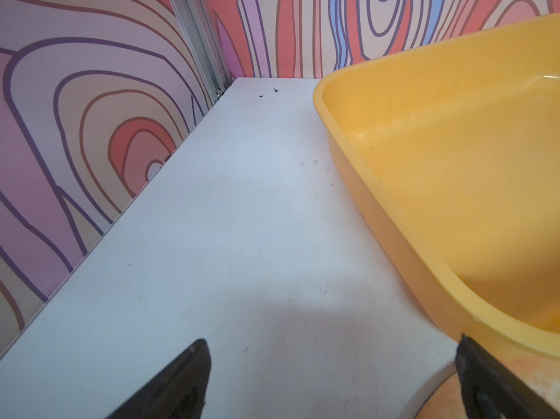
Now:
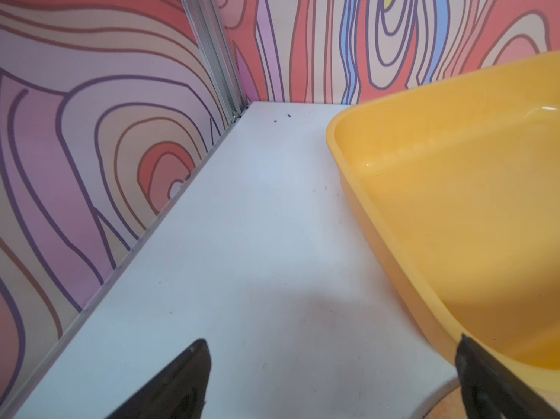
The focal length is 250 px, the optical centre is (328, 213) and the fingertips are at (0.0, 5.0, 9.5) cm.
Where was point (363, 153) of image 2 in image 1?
[355, 123]
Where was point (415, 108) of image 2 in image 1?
[412, 70]
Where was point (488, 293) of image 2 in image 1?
[499, 265]
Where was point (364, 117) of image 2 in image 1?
[358, 79]
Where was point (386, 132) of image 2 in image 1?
[381, 98]
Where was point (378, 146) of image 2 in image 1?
[371, 115]
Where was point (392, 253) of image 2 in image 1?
[396, 225]
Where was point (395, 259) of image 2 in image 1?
[400, 231]
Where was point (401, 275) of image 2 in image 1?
[407, 249]
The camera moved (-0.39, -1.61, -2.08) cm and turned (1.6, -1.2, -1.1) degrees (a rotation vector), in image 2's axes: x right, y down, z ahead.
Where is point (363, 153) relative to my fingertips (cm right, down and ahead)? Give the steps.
Same point in image 1: (355, 123)
Lens distortion: small, but non-square pixels can throw off triangulation
Depth ≈ 28.4 cm
Right of the camera ≈ 3.9 cm
Down from the camera ≈ -6.4 cm
Offset = (right, down, depth) - fingertips = (3.9, -6.4, 28.4) - (0.0, 5.0, 9.5) = (3.9, -11.4, 18.9) cm
Would the fingertips close on that exact spot? no
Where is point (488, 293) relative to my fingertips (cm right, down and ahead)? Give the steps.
Same point in image 1: (499, 265)
Lens distortion: small, but non-square pixels can throw off triangulation
Depth ≈ 19.8 cm
Right of the camera ≈ 12.7 cm
Down from the camera ≈ 6.0 cm
Offset = (right, down, depth) - fingertips = (12.7, 6.0, 19.8) - (0.0, 5.0, 9.5) = (12.7, 1.0, 10.3) cm
Would the fingertips close on that exact spot? no
